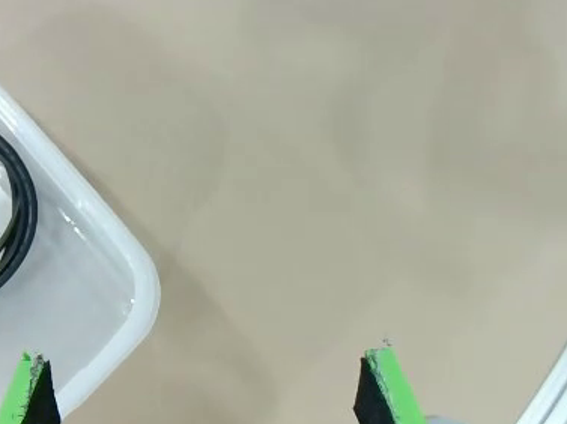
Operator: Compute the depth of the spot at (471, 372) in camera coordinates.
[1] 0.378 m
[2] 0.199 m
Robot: 1
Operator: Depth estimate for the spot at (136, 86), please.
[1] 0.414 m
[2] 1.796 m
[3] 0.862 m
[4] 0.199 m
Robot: 1
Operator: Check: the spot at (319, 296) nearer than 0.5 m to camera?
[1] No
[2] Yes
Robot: 2
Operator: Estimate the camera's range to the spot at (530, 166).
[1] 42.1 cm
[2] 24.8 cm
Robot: 1
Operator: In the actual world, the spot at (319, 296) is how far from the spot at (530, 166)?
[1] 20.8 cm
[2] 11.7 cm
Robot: 1
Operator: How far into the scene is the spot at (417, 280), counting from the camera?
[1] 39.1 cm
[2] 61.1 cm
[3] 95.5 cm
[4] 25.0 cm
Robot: 1
